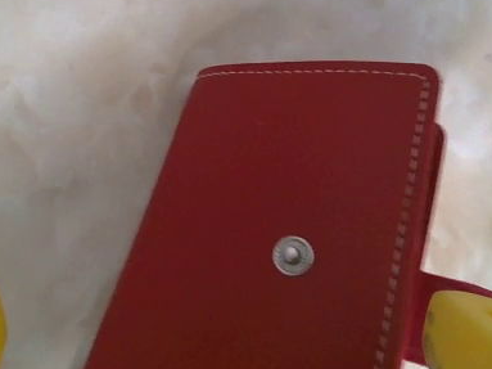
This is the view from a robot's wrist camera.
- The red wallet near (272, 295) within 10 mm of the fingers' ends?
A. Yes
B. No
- B
